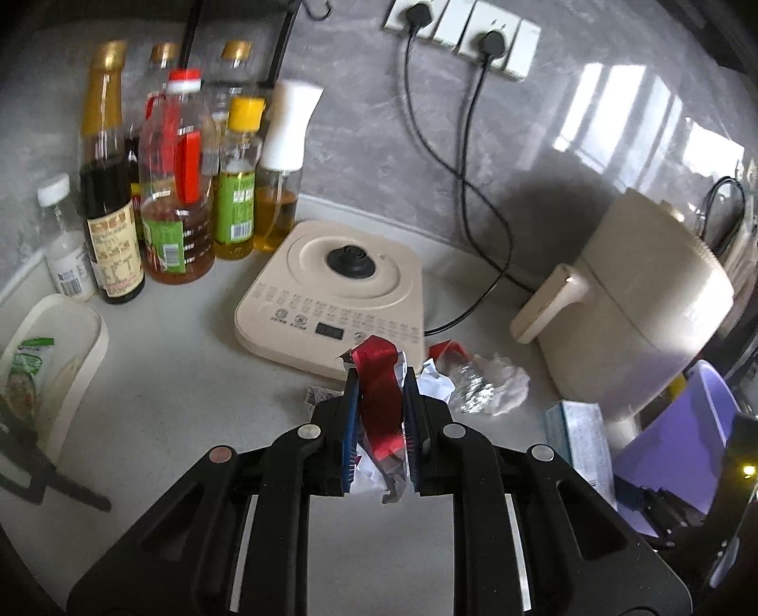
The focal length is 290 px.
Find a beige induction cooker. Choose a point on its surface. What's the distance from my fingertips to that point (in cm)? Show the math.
Where the fingertips would meet: at (377, 380), depth ≈ 13.1 cm
Beige induction cooker: at (335, 285), depth ≈ 29.3 cm
Ahead = object depth - fingertip depth = 29.3 - 13.1 = 16.2 cm
Right of the fingertips ≈ -4.3 cm
Down from the fingertips ≈ -5.4 cm
Total distance = sqrt(ahead^2 + right^2 + down^2) = sqrt(16.2^2 + (-4.3)^2 + (-5.4)^2) = 17.6 cm
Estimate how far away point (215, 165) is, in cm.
24.0
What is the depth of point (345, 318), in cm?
26.3
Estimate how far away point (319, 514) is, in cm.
15.5
